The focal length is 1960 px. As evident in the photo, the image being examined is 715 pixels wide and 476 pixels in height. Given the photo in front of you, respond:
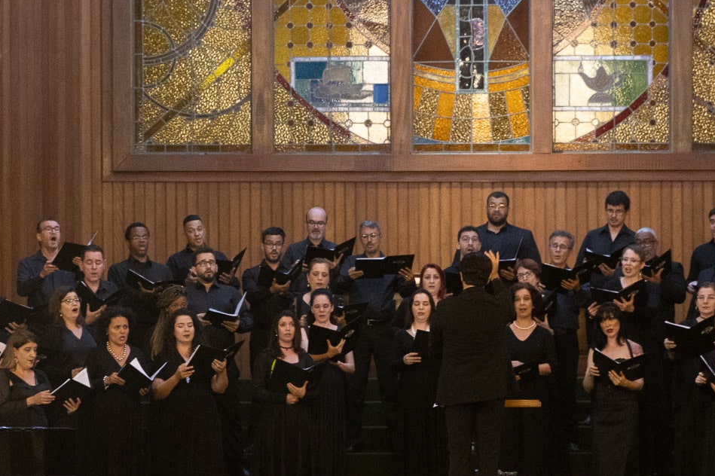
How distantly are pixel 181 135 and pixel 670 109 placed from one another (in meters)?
3.47

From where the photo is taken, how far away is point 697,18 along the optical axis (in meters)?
13.9

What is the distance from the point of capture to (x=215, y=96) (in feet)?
46.2

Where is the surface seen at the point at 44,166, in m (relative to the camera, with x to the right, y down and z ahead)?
(-2.15, -0.49, 13.62)

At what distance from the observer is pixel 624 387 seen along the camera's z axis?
31.7 ft

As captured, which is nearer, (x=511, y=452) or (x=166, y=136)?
(x=511, y=452)

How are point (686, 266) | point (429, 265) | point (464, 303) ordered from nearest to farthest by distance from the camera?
point (464, 303) → point (429, 265) → point (686, 266)

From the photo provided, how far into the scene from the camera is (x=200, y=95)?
14102mm

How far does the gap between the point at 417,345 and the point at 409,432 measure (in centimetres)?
47

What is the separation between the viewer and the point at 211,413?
9.88 m

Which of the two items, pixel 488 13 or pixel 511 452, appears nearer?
pixel 511 452

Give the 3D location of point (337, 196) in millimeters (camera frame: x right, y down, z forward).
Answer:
(-141, -292, 13742)

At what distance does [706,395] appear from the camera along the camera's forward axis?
9.70 metres

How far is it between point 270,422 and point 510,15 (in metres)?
5.19

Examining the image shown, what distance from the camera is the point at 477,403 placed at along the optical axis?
914cm

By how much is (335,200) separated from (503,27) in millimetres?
1771

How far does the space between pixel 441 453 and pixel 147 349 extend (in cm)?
180

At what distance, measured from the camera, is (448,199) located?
1372cm

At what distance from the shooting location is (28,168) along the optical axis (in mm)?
13465

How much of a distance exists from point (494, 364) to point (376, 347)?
1807 millimetres

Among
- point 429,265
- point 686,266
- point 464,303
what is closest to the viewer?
point 464,303

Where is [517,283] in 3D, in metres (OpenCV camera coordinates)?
(0.86, 0.25, 10.54)

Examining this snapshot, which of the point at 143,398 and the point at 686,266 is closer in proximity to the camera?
the point at 143,398
